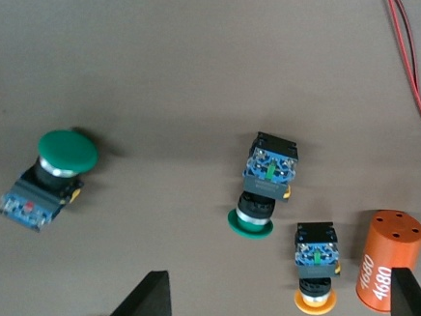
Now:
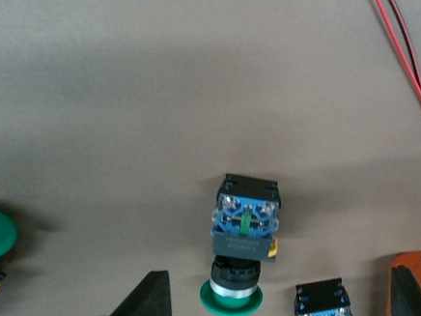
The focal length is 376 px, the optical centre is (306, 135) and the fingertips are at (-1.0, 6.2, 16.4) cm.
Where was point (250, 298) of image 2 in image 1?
[264, 226]
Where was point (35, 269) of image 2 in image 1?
[105, 183]
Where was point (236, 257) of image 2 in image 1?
[259, 194]
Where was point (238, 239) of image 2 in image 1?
[264, 182]
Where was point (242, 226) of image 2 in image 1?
[267, 173]
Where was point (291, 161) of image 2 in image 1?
[308, 129]
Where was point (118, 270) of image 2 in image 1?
[166, 191]
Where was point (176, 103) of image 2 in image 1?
[228, 73]
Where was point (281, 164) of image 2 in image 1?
[301, 130]
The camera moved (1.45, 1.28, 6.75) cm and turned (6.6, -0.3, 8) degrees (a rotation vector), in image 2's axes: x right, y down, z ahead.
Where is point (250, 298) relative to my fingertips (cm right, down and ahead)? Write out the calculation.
In image 1: (264, 226)
Lens distortion: small
Corrected for the turn = (264, 226) rotated by (-6.6, 0.3, -8) degrees = (281, 278)
Disparity in x = 281 − 250 = 31 px
Pixels from centre = 281 − 306 = -25 px
Depth = (focal length × move right − pixels from centre × move ahead) ÷ disparity = (376 × 1.45 − (-25) × 6.75) ÷ 31 = (545.2 − (-168.75)) ÷ 31 = 713.95 ÷ 31 = 23.0 cm
Right of the camera = (x − centre x) × depth ÷ focal length = (250 − 306) × 23.0 ÷ 376 = -3.4 cm
Down from the camera = (y − centre y) × depth ÷ focal length = (298 − 135) × 23.0 ÷ 376 = 10.0 cm
From the fingertips = (right, down, depth) − fingertips = (-3.4, 10.0, 23.0) − (-1.0, 6.2, 16.4) = (-2.4, 3.8, 6.6) cm
Would the fingertips close on that exact spot? no
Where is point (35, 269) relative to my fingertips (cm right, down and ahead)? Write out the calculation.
In image 1: (105, 183)
Lens distortion: small
Corrected for the turn = (105, 183) rotated by (-6.6, 0.3, -8) degrees = (114, 256)
Disparity in x = 114 − 35 = 79 px
Pixels from centre = 114 − 306 = -192 px
Depth = (focal length × move right − pixels from centre × move ahead) ÷ disparity = (376 × 1.45 − (-192) × 6.75) ÷ 79 = (545.2 − (-1296)) ÷ 79 = 1841.2 ÷ 79 = 23.3 cm
Right of the camera ≈ -17.0 cm
Down from the camera ≈ 8.4 cm
From the fingertips = (right, down, depth) − fingertips = (-17.0, 8.4, 23.3) − (-1.0, 6.2, 16.4) = (-16.0, 2.2, 6.9) cm
Would the fingertips close on that exact spot? no
